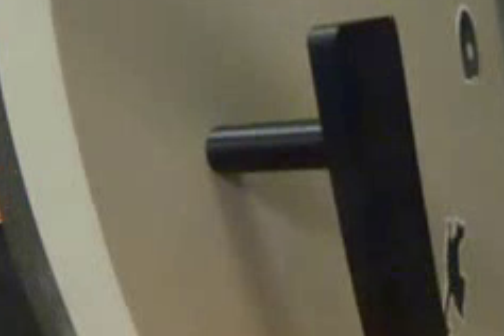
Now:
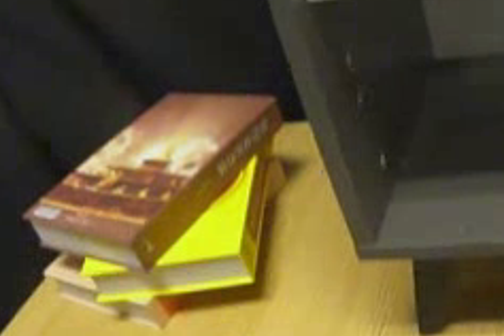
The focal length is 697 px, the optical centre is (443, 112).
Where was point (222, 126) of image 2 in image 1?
out of view
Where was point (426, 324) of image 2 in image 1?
out of view
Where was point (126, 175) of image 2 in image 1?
out of view
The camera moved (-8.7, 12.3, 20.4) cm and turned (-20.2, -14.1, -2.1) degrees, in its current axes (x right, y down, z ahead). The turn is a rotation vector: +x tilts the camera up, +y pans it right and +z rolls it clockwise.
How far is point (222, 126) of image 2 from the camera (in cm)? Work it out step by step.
Match in image 1: out of view, so can't triangulate
Depth ≈ 67.4 cm
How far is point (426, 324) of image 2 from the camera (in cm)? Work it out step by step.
Match in image 1: out of view, so can't triangulate
Depth ≈ 51.6 cm
